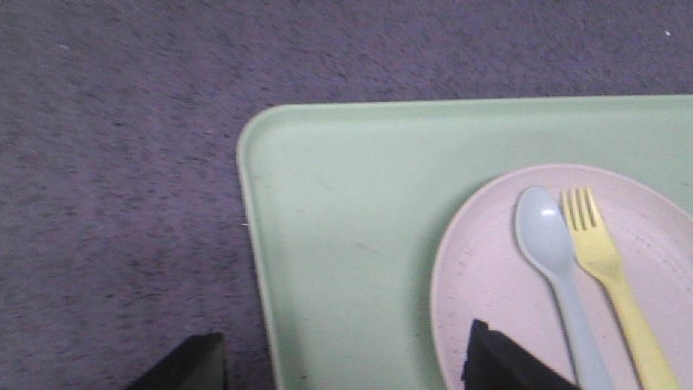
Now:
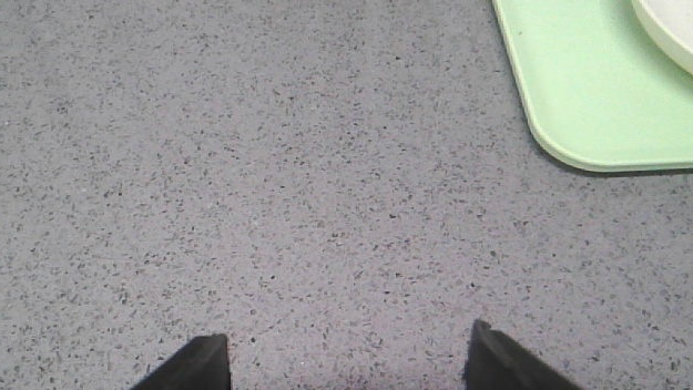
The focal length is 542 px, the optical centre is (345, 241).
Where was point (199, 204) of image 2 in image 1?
out of view
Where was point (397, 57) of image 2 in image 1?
out of view
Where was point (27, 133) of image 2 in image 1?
out of view
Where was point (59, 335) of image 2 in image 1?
out of view
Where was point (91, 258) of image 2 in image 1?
out of view
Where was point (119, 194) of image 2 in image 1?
out of view
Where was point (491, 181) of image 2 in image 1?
out of view
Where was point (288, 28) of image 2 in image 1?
out of view
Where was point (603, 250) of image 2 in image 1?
out of view
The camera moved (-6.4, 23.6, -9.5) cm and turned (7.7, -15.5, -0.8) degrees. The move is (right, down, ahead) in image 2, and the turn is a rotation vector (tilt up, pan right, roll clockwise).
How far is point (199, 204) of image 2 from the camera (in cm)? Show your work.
Match in image 1: out of view, so can't triangulate
Depth by eye ≈ 28.1 cm
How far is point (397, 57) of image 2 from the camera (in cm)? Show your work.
Match in image 1: out of view, so can't triangulate
Depth by eye ≈ 34.0 cm
